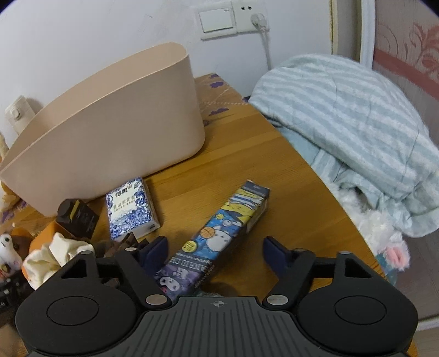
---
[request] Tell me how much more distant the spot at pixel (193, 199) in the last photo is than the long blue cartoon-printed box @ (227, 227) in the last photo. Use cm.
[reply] Behind the long blue cartoon-printed box @ (227, 227) in the last photo, at a greater camera distance, sits the spot at pixel (193, 199) in the last photo, by 7 cm.
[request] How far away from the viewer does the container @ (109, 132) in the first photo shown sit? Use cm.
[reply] The distance between the lens and the container @ (109, 132) in the first photo shown is 17 cm.
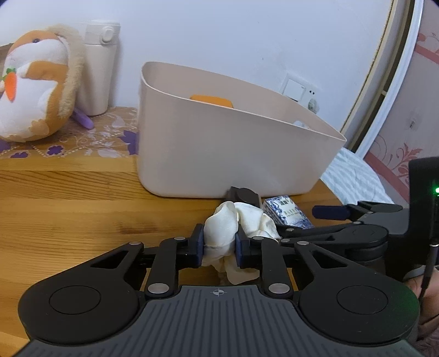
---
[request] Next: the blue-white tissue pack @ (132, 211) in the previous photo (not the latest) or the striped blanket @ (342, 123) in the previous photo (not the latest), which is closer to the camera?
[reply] Comparing the blue-white tissue pack @ (132, 211) in the previous photo (not the latest) and the striped blanket @ (342, 123) in the previous photo (not the latest), the smaller distance from the camera belongs to the blue-white tissue pack.
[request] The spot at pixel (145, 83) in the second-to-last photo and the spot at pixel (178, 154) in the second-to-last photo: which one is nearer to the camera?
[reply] Between the spot at pixel (145, 83) in the second-to-last photo and the spot at pixel (178, 154) in the second-to-last photo, the one that comes first in depth is the spot at pixel (145, 83) in the second-to-last photo.
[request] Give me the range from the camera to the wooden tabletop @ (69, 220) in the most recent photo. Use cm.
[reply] The estimated depth of the wooden tabletop @ (69, 220) in the most recent photo from the camera is 16 cm.
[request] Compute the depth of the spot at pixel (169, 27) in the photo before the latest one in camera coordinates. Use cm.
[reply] The spot at pixel (169, 27) in the photo before the latest one appears at a camera distance of 32 cm.
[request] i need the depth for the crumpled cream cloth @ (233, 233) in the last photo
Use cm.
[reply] Relative to the camera, the crumpled cream cloth @ (233, 233) in the last photo sits at a depth of 12 cm.
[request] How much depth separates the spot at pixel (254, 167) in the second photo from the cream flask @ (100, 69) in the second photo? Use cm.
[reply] The cream flask @ (100, 69) in the second photo is more remote from the camera than the spot at pixel (254, 167) in the second photo by 5 cm.
